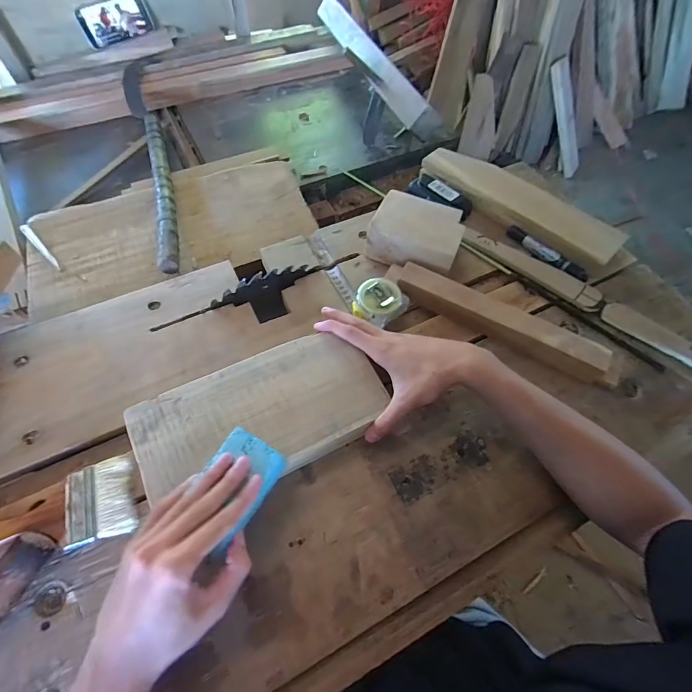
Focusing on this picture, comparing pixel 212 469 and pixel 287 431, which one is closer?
pixel 212 469

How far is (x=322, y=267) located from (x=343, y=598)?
41.4 cm

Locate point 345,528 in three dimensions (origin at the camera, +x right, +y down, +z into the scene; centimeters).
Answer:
(-0.1, 18.8, 39.1)

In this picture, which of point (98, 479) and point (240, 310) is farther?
point (240, 310)

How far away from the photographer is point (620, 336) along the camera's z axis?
0.520 meters

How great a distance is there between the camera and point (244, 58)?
933 mm

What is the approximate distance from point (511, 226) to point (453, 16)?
1.664 m

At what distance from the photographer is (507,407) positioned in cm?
39.1

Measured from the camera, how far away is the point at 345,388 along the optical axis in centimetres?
42.1

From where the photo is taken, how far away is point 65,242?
60.7cm

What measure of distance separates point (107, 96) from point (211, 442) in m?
0.876

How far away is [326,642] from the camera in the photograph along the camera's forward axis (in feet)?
1.122

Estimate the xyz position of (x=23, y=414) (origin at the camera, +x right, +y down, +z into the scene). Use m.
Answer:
(-0.372, 0.079, 0.438)

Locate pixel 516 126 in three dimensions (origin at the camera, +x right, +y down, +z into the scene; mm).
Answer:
(852, -1101, 1900)

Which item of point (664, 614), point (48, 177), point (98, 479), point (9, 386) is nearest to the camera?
point (664, 614)

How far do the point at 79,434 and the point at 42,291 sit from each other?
26.7 centimetres

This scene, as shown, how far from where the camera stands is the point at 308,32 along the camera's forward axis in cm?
96.8

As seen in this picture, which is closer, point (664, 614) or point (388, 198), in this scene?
point (664, 614)

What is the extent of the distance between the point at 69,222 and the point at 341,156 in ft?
1.696

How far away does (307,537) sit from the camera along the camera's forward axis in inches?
15.17

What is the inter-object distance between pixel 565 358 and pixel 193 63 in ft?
3.360

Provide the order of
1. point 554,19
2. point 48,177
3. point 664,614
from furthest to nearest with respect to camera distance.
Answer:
point 554,19 → point 48,177 → point 664,614

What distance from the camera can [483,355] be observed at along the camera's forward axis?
39.7 cm
